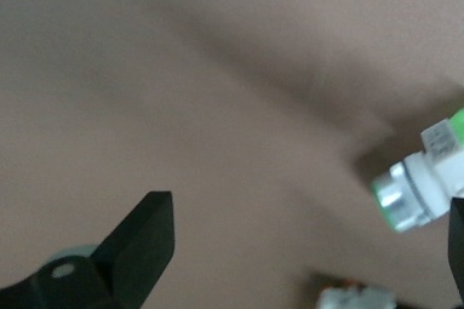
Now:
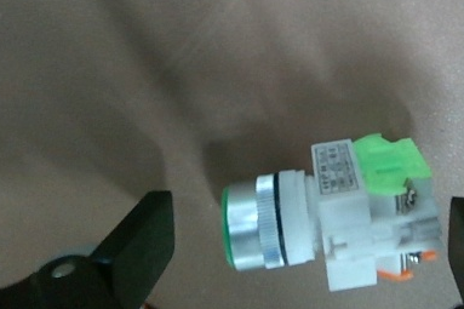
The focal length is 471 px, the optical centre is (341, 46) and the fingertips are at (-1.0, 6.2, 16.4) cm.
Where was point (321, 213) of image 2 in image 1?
[438, 174]
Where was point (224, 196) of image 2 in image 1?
[373, 187]
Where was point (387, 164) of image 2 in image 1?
out of view
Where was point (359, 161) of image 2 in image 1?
[455, 131]
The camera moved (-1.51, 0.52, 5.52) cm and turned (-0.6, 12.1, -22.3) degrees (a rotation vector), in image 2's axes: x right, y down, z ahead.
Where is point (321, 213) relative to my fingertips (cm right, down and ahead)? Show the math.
Match in image 1: (438, 174)
Lens distortion: small
Corrected for the turn = (438, 174) rotated by (0.6, -12.1, 22.3) degrees = (286, 175)
Shift in y = 175 - 213 = -38 px
Pixels from centre = 175 - 46 = 129 px
Depth = (focal length · move down - pixels from centre · move ahead) / shift = (471 · 0.52 - 129 · 5.52) / (-38) = (244.92 - 712.08) / (-38) = -467.16 / (-38) = 12.3 cm
Right of the camera = (x - centre x) · depth / focal length = (321 - 341) · 12.3 / 471 = -0.5 cm
Down from the camera = (y - centre y) · depth / focal length = (213 - 46) · 12.3 / 471 = 4.4 cm
From the fingertips = (right, down, depth) - fingertips = (-0.5, 4.4, 12.3) - (-1.0, 6.2, 16.4) = (0.5, -1.8, -4.1) cm
Is that point where the fingertips would close? no
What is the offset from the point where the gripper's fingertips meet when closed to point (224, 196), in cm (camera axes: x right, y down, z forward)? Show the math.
Match in image 1: (373, 187)
Lens distortion: small
Corrected for the turn = (373, 187) rotated by (0.6, -12.1, 22.3) degrees = (219, 167)
Shift in y = 167 - 196 = -29 px
Pixels from centre = 167 - 46 = 121 px
Depth = (focal length · move down - pixels from centre · move ahead) / shift = (471 · 0.52 - 121 · 5.52) / (-29) = (244.92 - 667.92) / (-29) = -423 / (-29) = 14.6 cm
Right of the camera = (x - centre x) · depth / focal length = (224 - 341) · 14.6 / 471 = -3.6 cm
Down from the camera = (y - centre y) · depth / focal length = (196 - 46) · 14.6 / 471 = 4.6 cm
From the fingertips = (right, down, depth) - fingertips = (-3.6, 4.6, 14.6) - (-1.0, 6.2, 16.4) = (-2.6, -1.6, -1.8) cm
Is that point where the fingertips would close? maybe
